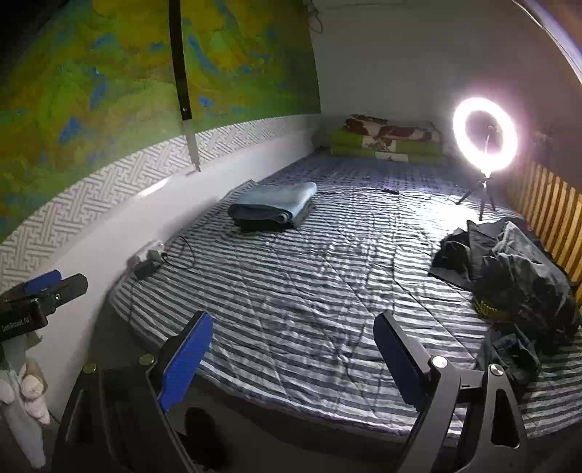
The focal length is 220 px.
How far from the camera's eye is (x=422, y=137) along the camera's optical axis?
3.908ft

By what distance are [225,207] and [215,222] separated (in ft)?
0.431

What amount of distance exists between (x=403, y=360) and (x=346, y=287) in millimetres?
418

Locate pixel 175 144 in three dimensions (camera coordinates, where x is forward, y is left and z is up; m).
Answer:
(0.697, 0.435, 0.403)

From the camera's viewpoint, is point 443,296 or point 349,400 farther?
point 443,296

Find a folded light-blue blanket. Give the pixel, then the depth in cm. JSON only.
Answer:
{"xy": [273, 209], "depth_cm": 70.1}

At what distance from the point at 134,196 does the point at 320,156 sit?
1.366m

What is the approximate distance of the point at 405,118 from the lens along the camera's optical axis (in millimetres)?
1450

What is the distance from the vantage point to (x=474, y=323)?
1.090 feet

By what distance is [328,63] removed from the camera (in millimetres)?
1422

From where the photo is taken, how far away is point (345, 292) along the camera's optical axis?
47.6 cm

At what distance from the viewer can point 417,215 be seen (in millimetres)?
700

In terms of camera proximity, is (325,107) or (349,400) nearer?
(349,400)

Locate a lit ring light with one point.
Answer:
(486,135)

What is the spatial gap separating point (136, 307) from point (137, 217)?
33.6 cm

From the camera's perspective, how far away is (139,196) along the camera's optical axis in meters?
0.627

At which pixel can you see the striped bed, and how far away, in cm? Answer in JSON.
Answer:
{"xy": [309, 284], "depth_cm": 51.4}

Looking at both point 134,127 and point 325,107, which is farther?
point 325,107

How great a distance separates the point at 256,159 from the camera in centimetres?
120.8

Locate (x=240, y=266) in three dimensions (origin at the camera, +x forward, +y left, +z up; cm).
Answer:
(60.5, 13.7, -3.8)
